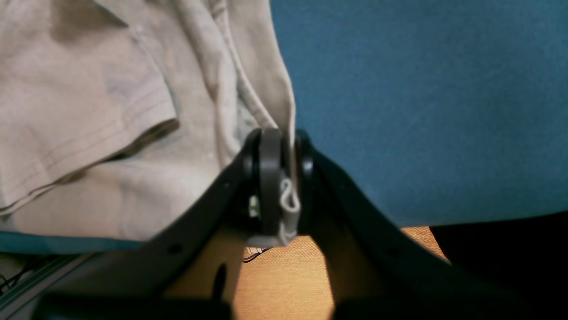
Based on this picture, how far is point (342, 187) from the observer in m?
0.079

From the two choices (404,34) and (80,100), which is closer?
(404,34)

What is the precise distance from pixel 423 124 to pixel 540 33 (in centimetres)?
5.3

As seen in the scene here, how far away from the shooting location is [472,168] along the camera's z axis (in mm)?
113

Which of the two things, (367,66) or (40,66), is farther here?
(40,66)

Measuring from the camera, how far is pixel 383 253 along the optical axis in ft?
0.182

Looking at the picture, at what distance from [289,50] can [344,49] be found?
0.025 metres

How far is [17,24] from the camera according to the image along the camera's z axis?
0.148 meters

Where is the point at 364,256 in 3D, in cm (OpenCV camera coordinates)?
(1.9, 2.2, 5.7)

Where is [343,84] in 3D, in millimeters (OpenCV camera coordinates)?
(28, -36, 116)

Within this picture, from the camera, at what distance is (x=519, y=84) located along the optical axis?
99 mm

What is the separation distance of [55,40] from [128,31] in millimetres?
64

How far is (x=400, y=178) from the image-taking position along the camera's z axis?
12.2 cm

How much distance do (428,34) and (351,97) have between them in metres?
0.040

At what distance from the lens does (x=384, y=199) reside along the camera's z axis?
12.6 centimetres

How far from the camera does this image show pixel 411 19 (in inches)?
4.02

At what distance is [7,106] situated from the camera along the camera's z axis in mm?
169

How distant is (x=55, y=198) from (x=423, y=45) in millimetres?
245

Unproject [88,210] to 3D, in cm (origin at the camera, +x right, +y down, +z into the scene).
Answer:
(-13.4, 3.4, 16.4)

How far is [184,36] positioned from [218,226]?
9.9 cm

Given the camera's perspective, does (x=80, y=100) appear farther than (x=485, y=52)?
Yes
